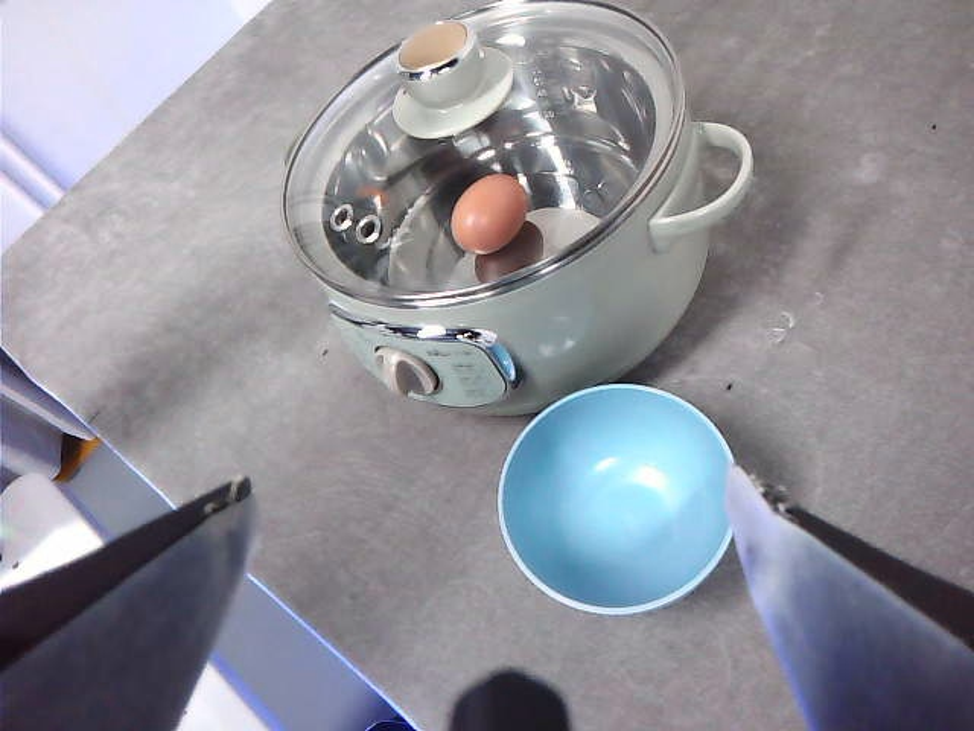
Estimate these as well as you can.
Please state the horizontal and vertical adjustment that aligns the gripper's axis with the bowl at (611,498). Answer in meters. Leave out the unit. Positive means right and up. (+0.065, -0.141)
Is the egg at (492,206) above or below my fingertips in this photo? Above
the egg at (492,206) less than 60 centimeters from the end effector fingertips Yes
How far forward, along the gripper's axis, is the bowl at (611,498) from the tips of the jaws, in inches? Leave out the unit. 8.7
